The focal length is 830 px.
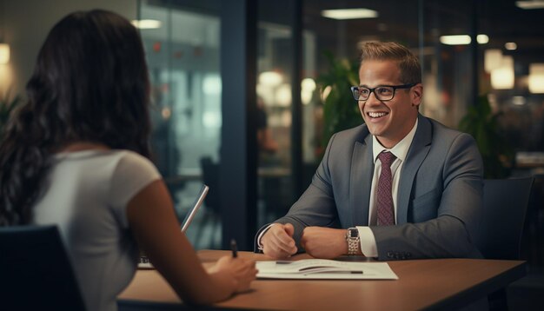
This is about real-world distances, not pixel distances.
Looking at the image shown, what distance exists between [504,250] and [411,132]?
22.9 inches

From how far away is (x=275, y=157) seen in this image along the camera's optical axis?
691cm

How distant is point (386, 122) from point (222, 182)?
2.53 metres

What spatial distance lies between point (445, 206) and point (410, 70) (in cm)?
60

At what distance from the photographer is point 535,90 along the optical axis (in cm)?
678

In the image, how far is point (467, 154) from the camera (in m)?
3.01

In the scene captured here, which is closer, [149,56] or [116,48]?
[116,48]

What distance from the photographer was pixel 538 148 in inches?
270

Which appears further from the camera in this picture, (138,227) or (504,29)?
(504,29)

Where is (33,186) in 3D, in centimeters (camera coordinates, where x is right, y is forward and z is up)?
(-52, 181, -7)

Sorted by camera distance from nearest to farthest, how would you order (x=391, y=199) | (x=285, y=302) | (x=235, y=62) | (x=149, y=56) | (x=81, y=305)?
1. (x=81, y=305)
2. (x=285, y=302)
3. (x=391, y=199)
4. (x=235, y=62)
5. (x=149, y=56)

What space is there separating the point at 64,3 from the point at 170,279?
5629 mm

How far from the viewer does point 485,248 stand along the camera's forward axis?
10.6 ft

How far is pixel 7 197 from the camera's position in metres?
1.82

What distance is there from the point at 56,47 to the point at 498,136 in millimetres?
5294

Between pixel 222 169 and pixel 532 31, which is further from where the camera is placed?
pixel 532 31

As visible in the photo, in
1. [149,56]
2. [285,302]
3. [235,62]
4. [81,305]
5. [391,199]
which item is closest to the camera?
[81,305]

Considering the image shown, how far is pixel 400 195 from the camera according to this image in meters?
3.02

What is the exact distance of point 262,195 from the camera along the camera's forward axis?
696 cm

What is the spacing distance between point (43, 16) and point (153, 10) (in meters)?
1.13

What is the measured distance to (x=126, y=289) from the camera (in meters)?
2.16

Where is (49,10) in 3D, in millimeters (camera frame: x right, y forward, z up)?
(-1918, 7160, 1245)

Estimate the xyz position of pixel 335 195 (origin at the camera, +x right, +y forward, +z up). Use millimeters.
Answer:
(250, 3262, -155)
